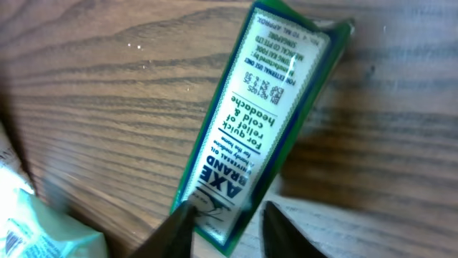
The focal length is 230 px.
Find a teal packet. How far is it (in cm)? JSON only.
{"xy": [288, 50], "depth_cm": 6.6}
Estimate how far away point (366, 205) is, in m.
0.093
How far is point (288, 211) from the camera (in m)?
0.106
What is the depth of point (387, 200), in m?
0.089
